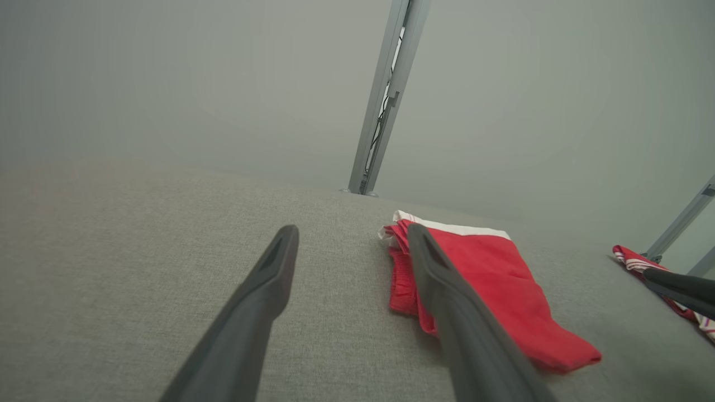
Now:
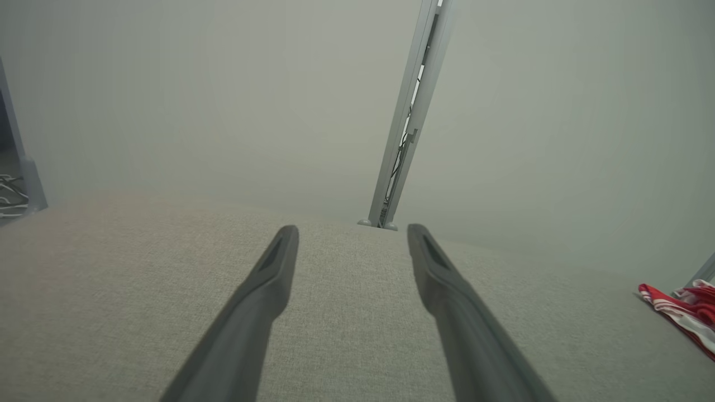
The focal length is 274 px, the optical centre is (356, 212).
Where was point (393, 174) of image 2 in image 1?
[373, 145]
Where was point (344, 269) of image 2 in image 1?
[325, 234]
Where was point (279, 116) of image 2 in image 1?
[250, 76]
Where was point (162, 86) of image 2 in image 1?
[114, 40]
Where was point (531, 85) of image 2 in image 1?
[516, 46]
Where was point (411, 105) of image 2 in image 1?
[392, 67]
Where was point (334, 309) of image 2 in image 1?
[315, 274]
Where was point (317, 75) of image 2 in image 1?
[290, 28]
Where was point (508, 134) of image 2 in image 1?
[491, 99]
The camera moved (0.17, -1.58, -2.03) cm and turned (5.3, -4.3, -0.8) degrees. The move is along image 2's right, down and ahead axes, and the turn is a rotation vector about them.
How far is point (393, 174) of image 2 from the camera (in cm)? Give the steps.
In image 1: (373, 145)
Lens distortion: small
Without the rotation = (373, 145) rotated by (-5.3, 4.3, 0.8) degrees = (394, 171)
Disparity in y = 171 - 174 = -3 px, too small to triangulate
Depth ~ 72.7 cm
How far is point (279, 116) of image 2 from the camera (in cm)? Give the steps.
In image 1: (250, 76)
Lens distortion: small
Without the rotation = (250, 76) rotated by (-5.3, 4.3, 0.8) degrees = (278, 108)
Disparity in y = 108 - 116 = -8 px, too small to triangulate
Depth ~ 65.5 cm
